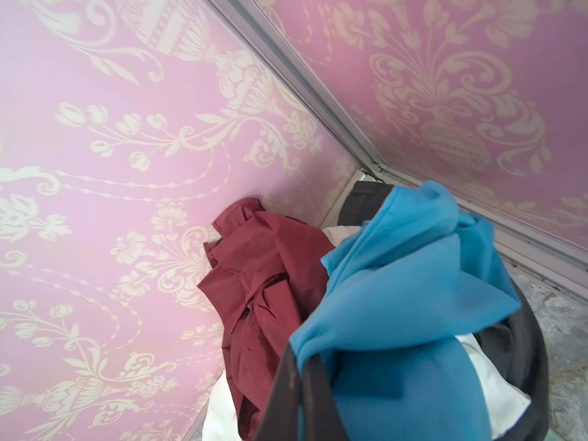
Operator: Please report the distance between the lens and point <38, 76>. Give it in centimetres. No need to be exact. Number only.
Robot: 25
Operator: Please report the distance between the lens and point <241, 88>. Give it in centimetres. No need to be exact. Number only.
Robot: 34
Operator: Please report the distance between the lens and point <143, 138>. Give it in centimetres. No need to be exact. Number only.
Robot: 31
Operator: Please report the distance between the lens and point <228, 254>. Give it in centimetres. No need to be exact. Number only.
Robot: 38
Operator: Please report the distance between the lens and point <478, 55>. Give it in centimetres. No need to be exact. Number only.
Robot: 16
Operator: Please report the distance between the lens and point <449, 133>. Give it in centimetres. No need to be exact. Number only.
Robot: 27
